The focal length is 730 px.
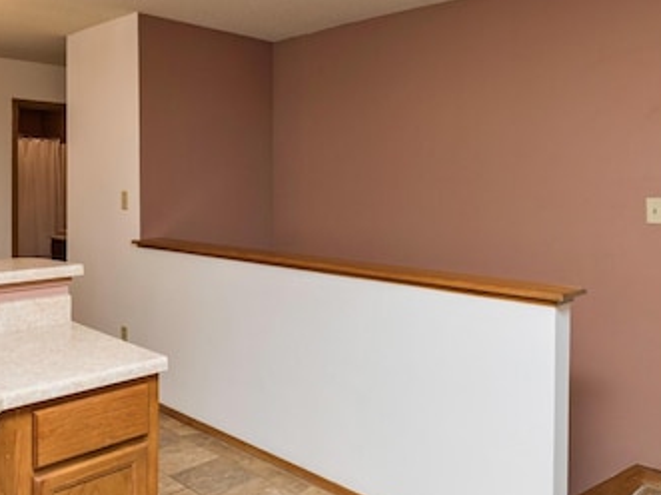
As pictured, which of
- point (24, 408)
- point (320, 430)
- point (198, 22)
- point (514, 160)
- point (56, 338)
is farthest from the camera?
point (198, 22)

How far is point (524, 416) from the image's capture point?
225 centimetres

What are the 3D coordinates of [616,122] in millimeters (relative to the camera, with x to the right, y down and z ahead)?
(1213, -526, 3182)

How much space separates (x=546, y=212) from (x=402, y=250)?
887 millimetres

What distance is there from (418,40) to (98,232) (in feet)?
7.08

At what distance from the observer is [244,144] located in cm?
464

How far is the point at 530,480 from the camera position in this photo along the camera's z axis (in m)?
2.24

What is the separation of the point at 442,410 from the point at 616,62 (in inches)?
67.5

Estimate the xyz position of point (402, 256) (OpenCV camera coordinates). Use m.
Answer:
(0.39, 0.05, 4.04)

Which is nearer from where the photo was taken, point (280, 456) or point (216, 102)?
point (280, 456)

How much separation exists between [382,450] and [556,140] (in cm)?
163

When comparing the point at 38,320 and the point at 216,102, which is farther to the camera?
the point at 216,102

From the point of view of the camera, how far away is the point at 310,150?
15.0 feet

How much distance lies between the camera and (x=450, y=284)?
94.8 inches

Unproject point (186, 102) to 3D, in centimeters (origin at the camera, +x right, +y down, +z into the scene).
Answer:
(-84, -84, 428)

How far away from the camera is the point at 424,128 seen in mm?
3915

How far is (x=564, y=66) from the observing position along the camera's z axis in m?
3.35

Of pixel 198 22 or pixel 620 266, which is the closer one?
pixel 620 266

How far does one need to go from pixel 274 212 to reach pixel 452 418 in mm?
2608

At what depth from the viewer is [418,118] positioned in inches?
155

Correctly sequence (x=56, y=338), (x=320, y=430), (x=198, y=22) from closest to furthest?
(x=56, y=338) → (x=320, y=430) → (x=198, y=22)

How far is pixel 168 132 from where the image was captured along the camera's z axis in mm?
4183

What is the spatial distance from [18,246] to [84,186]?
1.35 meters
